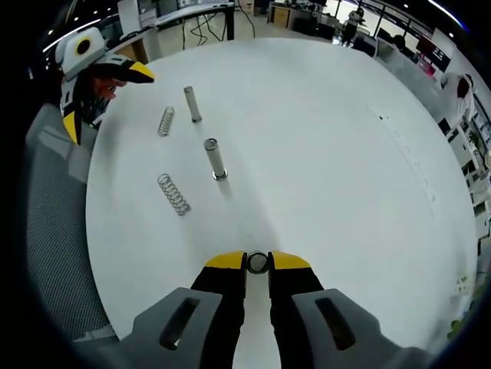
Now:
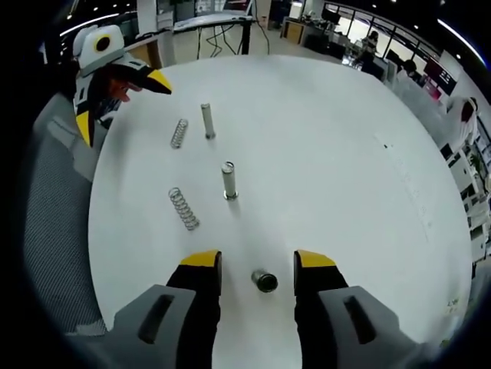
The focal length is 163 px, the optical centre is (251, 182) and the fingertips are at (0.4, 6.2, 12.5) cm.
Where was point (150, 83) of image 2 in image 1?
[132, 75]
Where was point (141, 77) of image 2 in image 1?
[123, 71]
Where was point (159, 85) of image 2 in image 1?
[142, 75]
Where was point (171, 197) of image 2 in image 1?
[160, 184]
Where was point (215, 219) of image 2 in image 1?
[206, 202]
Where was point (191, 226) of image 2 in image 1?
[182, 211]
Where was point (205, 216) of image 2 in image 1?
[196, 199]
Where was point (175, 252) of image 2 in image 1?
[168, 242]
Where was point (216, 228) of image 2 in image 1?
[207, 211]
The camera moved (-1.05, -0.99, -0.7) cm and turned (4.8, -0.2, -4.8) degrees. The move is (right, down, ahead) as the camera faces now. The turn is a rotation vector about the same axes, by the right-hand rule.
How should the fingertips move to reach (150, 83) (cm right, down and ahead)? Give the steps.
In image 1: (132, 75)
Lens distortion: too large to triangulate
Depth ≈ 16.2 cm
Right of the camera ≈ -14.0 cm
Down from the camera ≈ -13.6 cm
Offset = (right, down, depth) - fingertips = (-14.0, -13.6, 16.2) - (0.4, 6.2, 12.5) = (-14.4, -19.8, 3.7) cm
Between the fingers? no
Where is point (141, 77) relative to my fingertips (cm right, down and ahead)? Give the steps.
In image 1: (123, 71)
Lens distortion: too large to triangulate
Depth ≈ 15.0 cm
Right of the camera ≈ -15.2 cm
Down from the camera ≈ -14.4 cm
Offset = (right, down, depth) - fingertips = (-15.2, -14.4, 15.0) - (0.4, 6.2, 12.5) = (-15.6, -20.6, 2.5) cm
Between the fingers? no
